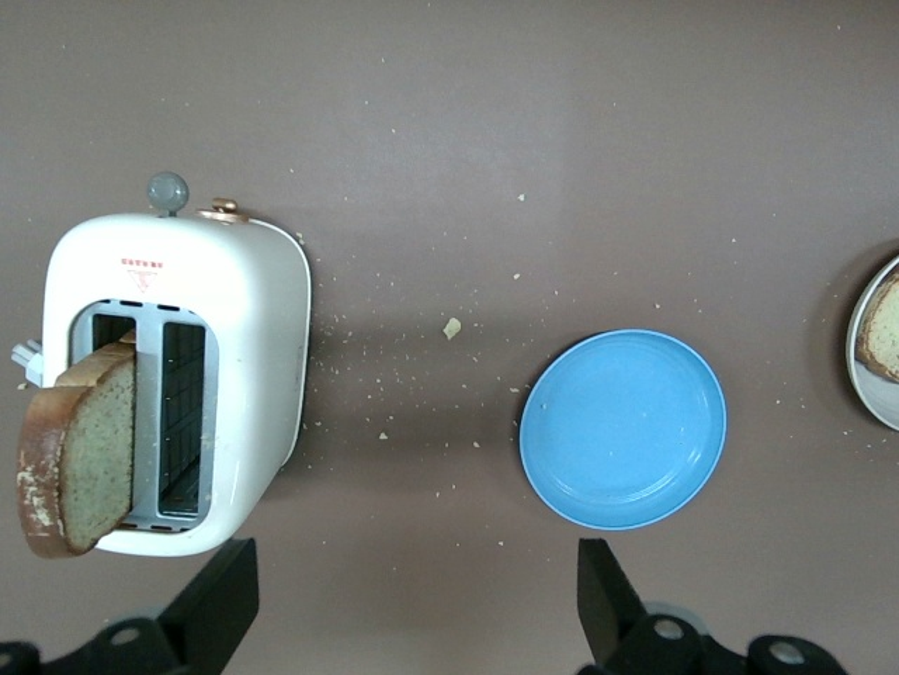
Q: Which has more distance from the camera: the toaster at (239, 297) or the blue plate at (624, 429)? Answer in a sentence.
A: The blue plate is farther.
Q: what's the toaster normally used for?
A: It's used to brown slices of bread with heat.
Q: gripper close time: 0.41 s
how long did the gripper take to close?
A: 0.41 s
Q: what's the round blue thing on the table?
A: It's an empty blue plate.
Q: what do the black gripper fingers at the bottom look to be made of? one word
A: Plastic
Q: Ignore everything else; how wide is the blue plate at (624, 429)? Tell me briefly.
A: About 20.1 cm across.
